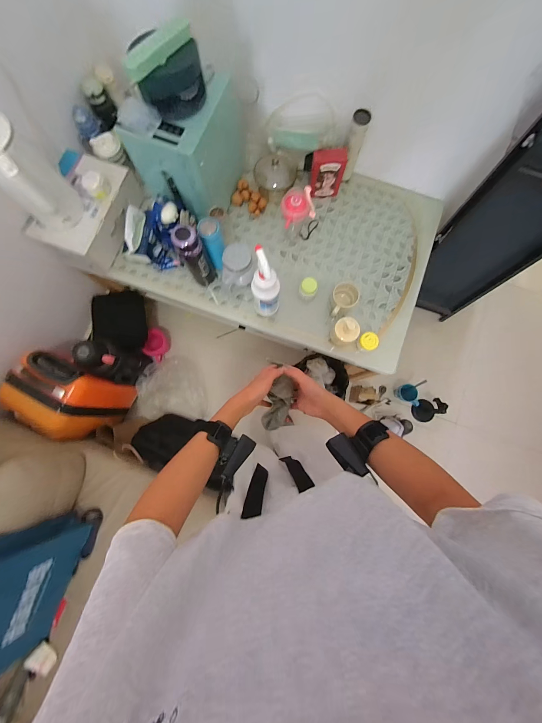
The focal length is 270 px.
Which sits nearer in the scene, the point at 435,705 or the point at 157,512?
the point at 435,705

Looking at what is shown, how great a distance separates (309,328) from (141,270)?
0.63 meters

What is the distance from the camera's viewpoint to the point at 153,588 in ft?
0.78

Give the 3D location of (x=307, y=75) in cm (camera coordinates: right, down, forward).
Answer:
(11.1, -86.8, 82.3)

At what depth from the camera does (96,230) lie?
0.85m

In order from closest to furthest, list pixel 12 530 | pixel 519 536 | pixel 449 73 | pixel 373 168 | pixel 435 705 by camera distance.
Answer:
pixel 435 705 < pixel 519 536 < pixel 12 530 < pixel 449 73 < pixel 373 168

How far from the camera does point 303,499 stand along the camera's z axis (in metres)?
0.35

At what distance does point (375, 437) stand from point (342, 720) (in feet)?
1.01

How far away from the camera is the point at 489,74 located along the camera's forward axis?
72.1 cm

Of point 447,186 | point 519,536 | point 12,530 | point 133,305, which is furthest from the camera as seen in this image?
point 133,305

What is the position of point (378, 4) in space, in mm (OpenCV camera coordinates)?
(272, -904, 688)

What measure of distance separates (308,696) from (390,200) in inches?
48.74

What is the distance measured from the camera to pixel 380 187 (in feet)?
3.36

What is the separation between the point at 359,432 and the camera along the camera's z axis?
1.407 ft

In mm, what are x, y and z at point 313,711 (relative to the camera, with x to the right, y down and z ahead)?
(23, 190, 147)

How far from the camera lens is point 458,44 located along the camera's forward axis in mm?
736

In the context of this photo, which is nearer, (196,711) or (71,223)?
(196,711)

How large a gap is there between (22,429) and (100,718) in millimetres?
1058

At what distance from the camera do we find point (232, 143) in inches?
35.17

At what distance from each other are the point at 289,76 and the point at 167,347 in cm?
109.5

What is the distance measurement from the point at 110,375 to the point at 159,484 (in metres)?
0.85

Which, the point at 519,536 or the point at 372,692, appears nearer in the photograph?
the point at 372,692

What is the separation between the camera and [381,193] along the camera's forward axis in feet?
3.34
